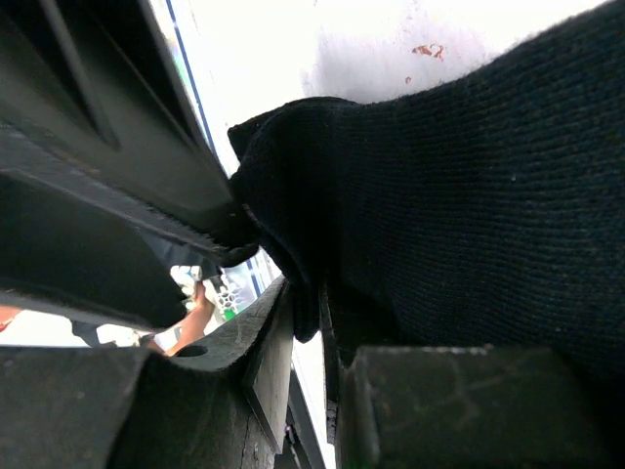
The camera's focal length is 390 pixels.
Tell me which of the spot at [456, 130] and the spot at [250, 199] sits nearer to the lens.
The spot at [456, 130].
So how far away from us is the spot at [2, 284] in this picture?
Approx. 8.6 cm.
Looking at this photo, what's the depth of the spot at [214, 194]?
Approx. 8.7 cm.
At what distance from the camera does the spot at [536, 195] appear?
Approx. 5.9 cm.
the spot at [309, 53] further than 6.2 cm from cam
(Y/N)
Y.
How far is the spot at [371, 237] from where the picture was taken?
Approx. 10.4 cm.
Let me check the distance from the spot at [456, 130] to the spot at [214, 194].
Approx. 5.3 cm.
